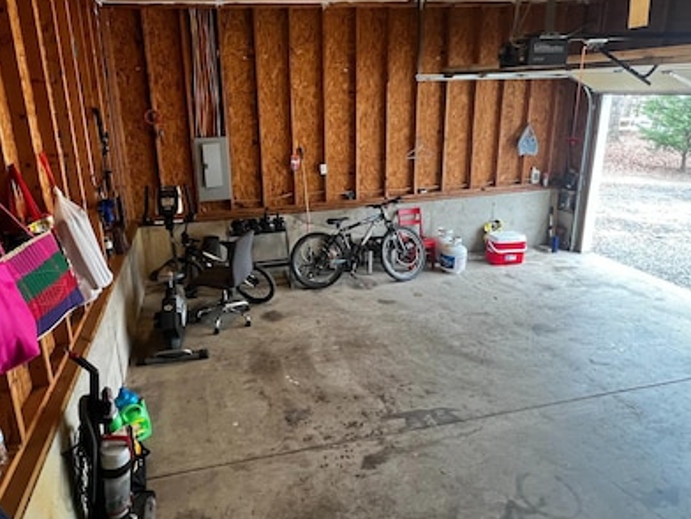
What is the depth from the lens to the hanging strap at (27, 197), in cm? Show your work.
Edges: (7, 166), (39, 220)
Real size across the line of sight ≈ 25.1 cm
Size in the image = √((39 - 7)² + (220 - 166)²) = 63 px
Focal length ≈ 460 px
Depth = focal length · real size / size in the image = 460 · 25.1 / 63 = 183.3 cm
